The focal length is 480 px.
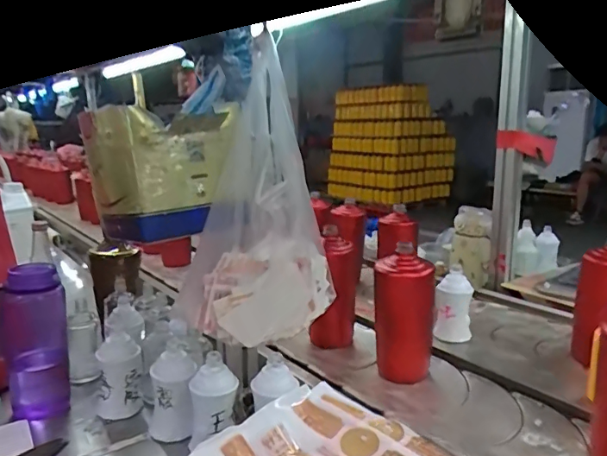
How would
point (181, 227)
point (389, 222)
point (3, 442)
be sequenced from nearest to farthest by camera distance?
point (181, 227)
point (3, 442)
point (389, 222)

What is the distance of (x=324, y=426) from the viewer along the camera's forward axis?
531 millimetres

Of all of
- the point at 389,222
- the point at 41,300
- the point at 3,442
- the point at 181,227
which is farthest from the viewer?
the point at 389,222

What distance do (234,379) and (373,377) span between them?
234 millimetres

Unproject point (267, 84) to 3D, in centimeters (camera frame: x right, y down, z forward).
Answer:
(-4.0, -16.0, 54.0)

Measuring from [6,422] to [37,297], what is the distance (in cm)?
16.5

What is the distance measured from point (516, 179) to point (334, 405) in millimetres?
699

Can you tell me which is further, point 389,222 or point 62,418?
point 389,222

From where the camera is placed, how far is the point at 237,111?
53.8 centimetres

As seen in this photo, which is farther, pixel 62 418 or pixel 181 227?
pixel 62 418

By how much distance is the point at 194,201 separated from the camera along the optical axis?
526 mm

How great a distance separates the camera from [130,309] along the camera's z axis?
2.440 ft

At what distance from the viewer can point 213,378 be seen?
0.552 m

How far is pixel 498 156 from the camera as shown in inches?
39.83

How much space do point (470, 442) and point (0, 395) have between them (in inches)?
24.40

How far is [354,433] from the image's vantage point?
51.7 centimetres

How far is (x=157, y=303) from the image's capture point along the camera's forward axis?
786mm

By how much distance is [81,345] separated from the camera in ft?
2.636

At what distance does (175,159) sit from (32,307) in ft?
0.963

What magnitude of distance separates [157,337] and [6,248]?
231mm

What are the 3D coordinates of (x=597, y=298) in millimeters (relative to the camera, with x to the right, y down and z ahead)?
(437, 104, 719)

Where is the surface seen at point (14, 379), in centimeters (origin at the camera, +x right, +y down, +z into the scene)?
(-39.0, 20.4, 65.0)

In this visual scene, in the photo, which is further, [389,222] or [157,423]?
[389,222]
